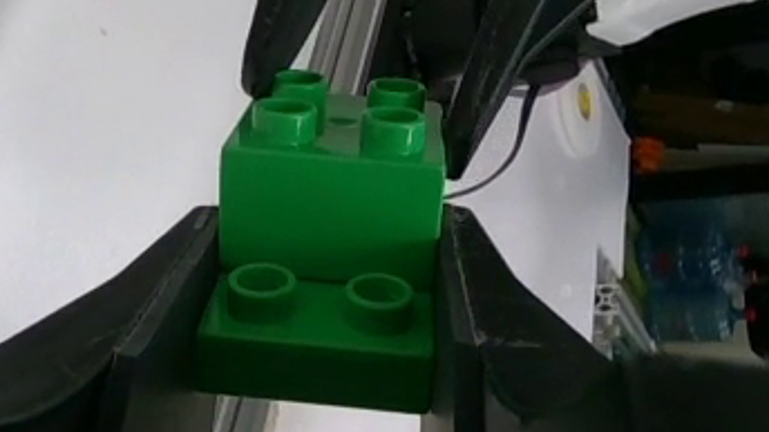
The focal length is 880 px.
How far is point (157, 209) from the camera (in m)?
0.408
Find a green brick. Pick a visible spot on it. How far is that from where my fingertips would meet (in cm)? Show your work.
Where the fingertips would meet: pixel (299, 234), depth ~ 14.9 cm
Green brick: pixel (278, 339), depth ~ 11.5 cm
Forward = object depth - fingertip depth = 11.5 - 14.9 = -3.4 cm
Right of the fingertips ~ -0.1 cm
Down from the fingertips ~ 1.0 cm
Straight-line distance = sqrt(forward**2 + right**2 + down**2) = sqrt((-3.4)**2 + (-0.1)**2 + 1.0**2) = 3.5 cm
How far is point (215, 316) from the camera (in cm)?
12.0
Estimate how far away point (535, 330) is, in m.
0.093
